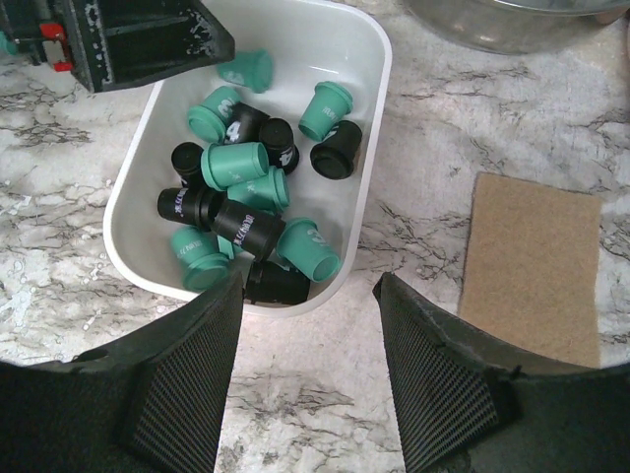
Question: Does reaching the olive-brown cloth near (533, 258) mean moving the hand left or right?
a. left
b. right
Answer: b

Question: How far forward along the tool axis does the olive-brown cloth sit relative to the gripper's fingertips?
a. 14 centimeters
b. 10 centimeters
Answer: b

